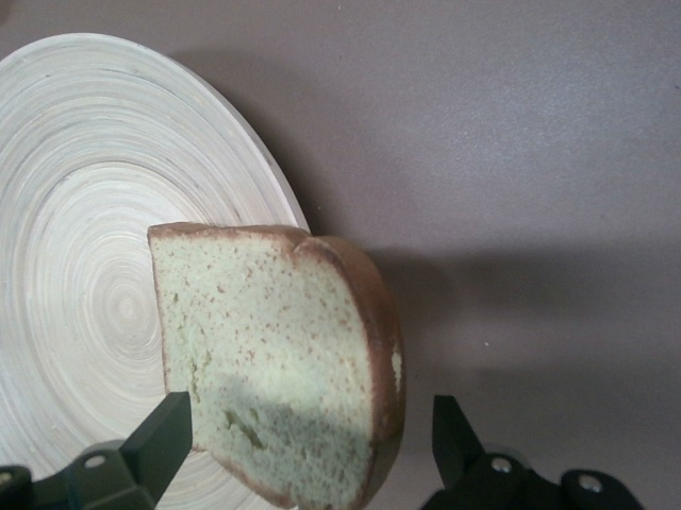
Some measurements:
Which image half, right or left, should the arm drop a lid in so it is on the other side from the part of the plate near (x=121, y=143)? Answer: right
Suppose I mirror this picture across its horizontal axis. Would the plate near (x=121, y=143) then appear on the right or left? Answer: left
